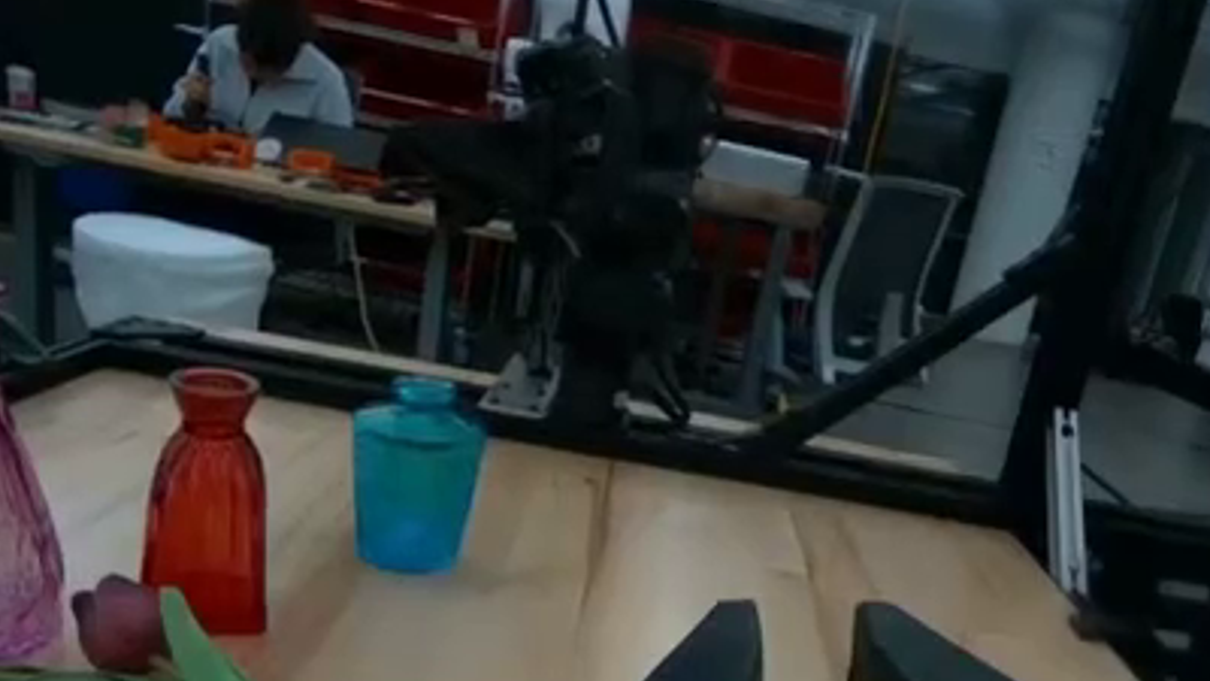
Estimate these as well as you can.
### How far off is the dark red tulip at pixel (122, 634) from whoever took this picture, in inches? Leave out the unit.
14.9

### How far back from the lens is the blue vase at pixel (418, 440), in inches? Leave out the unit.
20.0

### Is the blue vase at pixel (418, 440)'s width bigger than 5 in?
no

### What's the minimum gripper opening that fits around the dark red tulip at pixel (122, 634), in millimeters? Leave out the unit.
29

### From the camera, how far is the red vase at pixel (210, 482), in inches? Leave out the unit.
16.5

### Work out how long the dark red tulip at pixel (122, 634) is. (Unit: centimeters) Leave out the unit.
4.1

